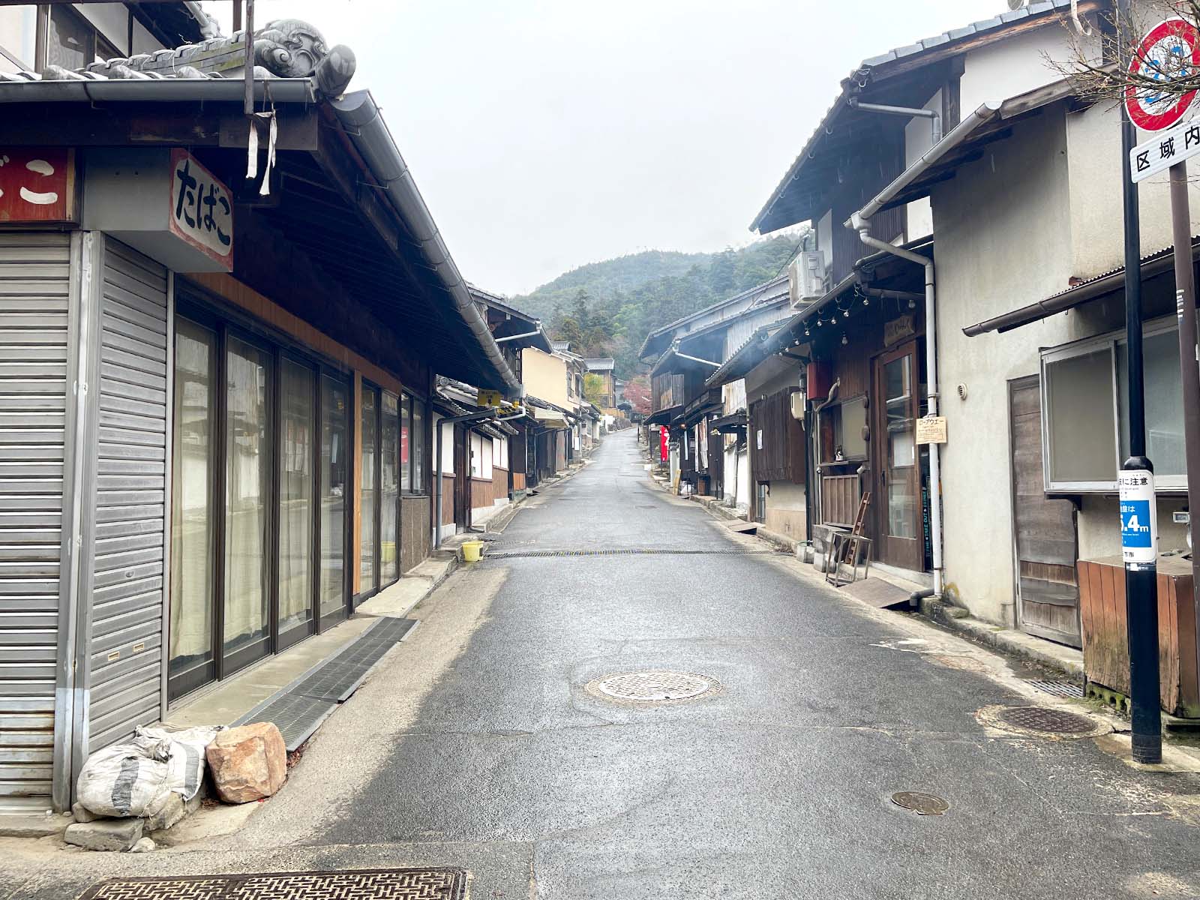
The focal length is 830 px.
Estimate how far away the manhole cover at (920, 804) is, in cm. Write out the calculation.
Edges: (890, 798), (949, 807)
Actual size ≈ 32.0 cm
Size in the image = √((949 - 890)² + (807 - 798)²) = 60 px
Distance = focal length × actual size / size in the image = 830 × 32.0 / 60 = 442.7 cm
